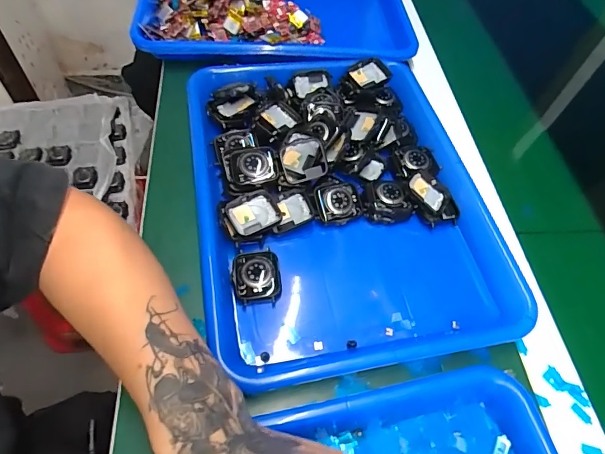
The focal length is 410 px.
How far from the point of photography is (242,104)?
41.5 cm

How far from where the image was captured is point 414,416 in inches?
11.13

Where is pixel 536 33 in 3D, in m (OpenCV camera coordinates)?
(0.429, -0.355, 0.748)

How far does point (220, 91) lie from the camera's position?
1.363ft

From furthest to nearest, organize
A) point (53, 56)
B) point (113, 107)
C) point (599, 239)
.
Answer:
point (53, 56) → point (599, 239) → point (113, 107)

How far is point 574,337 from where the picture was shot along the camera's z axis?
3.422 ft

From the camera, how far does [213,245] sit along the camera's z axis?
338mm

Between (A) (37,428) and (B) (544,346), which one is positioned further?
(A) (37,428)

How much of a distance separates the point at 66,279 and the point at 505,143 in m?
0.94

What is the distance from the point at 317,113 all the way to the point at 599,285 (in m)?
0.96

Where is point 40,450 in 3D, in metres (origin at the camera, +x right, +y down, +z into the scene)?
(-0.253, 0.216, 0.394)

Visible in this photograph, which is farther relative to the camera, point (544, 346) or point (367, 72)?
point (367, 72)

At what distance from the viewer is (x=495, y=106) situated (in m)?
0.88

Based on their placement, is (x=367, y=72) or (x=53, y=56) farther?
(x=53, y=56)

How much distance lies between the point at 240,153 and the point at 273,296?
135 mm

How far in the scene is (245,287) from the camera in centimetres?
31.9

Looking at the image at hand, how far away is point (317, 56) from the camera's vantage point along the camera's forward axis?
457 millimetres

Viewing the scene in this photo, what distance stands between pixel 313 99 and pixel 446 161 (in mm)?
146

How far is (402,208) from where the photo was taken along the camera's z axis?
0.36m

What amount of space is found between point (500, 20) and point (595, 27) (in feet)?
0.57

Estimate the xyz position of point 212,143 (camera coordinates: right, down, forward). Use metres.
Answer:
(-0.086, -0.079, 0.391)

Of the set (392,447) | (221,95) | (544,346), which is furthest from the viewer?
(221,95)

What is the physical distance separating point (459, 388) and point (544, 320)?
0.12m
